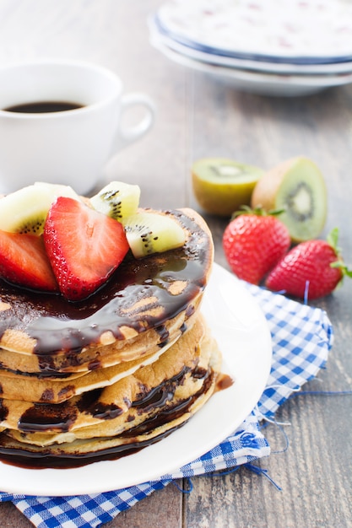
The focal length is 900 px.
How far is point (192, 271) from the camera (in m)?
0.378
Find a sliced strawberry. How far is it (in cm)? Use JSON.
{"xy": [82, 246], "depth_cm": 37.1}
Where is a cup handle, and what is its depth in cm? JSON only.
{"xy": [139, 126], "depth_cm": 55.7}
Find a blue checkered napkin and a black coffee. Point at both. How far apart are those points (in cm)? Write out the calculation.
Blue checkered napkin: pixel (292, 346), depth: about 44.4 cm
Black coffee: pixel (43, 107), depth: about 54.0 cm
Gap across the image: about 19.1 cm
Depth gap = 54.0 - 44.4 = 9.6 cm
Straight-line distance = sqrt(gap across the image^2 + depth gap^2) = sqrt(19.1^2 + 9.6^2) = 21.4 cm
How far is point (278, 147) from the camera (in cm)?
62.0
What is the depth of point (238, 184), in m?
0.532
